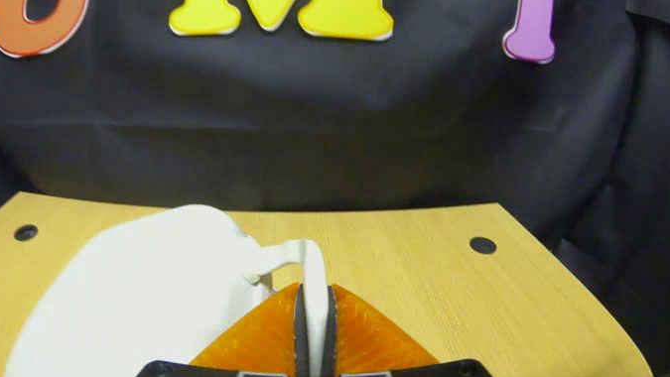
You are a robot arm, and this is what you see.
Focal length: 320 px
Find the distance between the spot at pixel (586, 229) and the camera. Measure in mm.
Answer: 629 mm.
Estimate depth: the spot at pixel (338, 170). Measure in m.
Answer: 0.55 m.
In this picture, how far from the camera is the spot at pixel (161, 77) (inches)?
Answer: 16 in.
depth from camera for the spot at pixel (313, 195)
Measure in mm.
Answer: 575 mm.
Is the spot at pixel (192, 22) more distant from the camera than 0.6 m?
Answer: No.
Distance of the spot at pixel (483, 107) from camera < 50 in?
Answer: Yes.
